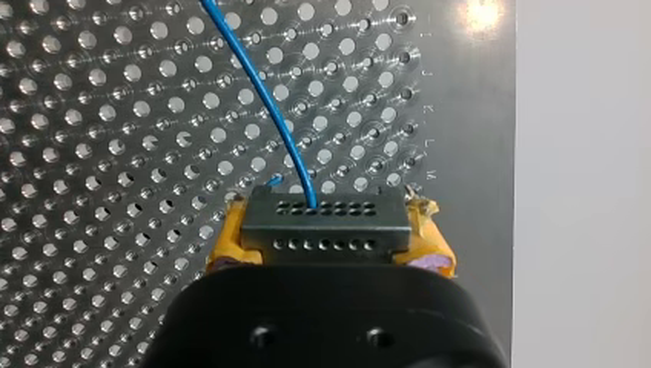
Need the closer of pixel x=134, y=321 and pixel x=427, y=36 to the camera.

pixel x=427, y=36

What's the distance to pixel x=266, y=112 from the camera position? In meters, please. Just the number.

0.280

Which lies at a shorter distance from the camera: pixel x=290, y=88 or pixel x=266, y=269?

pixel x=266, y=269

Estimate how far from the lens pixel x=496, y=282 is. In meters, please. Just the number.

0.340

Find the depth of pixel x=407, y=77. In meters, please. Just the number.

0.288

